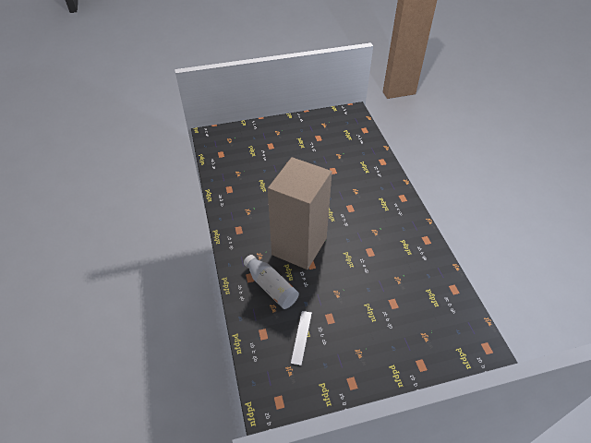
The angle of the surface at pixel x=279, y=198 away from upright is 0 degrees.
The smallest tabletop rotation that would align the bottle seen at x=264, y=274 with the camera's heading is 42 degrees.
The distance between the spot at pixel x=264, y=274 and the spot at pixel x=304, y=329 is 15 cm.
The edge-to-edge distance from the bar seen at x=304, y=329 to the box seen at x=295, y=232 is 11 cm.
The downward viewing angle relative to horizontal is 49 degrees.
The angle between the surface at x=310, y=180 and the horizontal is 0 degrees.
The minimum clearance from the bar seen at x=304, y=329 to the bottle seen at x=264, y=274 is 3 cm.
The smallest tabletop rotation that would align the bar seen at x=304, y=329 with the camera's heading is 11 degrees.
